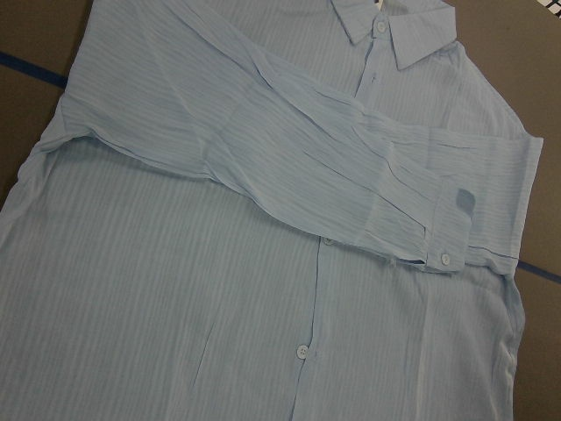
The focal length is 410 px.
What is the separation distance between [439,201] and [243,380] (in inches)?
11.53

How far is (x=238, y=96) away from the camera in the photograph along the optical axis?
388mm

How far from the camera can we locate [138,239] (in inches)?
13.22

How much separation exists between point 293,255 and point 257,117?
0.452ft

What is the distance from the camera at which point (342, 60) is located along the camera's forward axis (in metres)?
0.44

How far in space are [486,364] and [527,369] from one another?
0.08m

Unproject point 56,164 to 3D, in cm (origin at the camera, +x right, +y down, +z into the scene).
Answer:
(-17.5, -3.8, 31.7)

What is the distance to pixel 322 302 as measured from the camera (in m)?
0.40

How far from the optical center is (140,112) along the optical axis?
1.134 feet

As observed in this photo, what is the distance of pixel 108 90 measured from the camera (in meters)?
0.34

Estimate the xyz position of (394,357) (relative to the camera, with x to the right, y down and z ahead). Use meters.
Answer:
(0.117, 0.149, 0.422)

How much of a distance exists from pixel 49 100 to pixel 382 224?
1.076 feet

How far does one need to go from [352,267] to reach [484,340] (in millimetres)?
195

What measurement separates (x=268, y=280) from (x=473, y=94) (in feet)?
1.20

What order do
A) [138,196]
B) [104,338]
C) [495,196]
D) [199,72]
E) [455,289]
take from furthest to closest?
[495,196]
[455,289]
[199,72]
[138,196]
[104,338]

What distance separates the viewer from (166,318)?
1.104 ft

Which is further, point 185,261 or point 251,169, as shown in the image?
point 251,169

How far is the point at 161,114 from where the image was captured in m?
0.35

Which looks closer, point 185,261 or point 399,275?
point 185,261

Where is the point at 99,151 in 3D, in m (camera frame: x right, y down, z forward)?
(-0.147, -0.050, 0.331)

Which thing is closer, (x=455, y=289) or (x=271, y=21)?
(x=271, y=21)

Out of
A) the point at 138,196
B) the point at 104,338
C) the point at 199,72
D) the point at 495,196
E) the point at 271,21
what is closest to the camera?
the point at 104,338

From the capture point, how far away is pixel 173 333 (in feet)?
1.10
